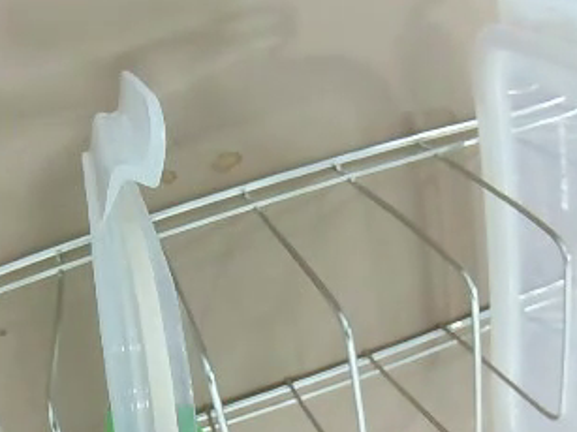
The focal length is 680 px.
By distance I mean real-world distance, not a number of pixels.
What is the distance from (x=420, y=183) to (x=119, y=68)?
0.424 ft

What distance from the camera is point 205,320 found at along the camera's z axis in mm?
274

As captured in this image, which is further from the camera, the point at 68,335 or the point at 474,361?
the point at 474,361

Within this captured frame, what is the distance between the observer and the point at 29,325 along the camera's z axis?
0.836 feet

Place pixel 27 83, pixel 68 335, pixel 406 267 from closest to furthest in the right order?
pixel 27 83
pixel 68 335
pixel 406 267

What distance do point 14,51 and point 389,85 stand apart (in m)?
0.14

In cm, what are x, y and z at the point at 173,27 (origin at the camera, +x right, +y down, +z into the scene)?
(-4.0, -7.0, 24.2)

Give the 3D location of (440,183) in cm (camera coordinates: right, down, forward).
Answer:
(6.5, -1.5, 28.5)

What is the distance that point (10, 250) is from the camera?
24.6 cm

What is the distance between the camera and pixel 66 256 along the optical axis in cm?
25.2

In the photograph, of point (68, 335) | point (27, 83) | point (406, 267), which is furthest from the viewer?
point (406, 267)

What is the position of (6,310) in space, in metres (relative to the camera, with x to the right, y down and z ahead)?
(-0.111, 0.036, 0.251)

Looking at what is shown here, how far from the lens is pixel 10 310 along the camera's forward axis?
251mm

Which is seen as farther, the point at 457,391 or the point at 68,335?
the point at 457,391

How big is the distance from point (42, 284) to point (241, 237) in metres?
0.08

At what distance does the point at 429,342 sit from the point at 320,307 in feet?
0.19

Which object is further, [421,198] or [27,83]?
[421,198]

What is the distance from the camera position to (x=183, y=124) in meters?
0.25

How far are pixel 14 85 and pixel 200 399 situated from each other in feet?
0.49

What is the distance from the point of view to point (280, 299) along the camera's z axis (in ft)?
0.92

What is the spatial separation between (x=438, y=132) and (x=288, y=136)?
0.06 meters

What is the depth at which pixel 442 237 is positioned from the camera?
0.959 feet

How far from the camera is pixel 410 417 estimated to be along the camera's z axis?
1.034 feet
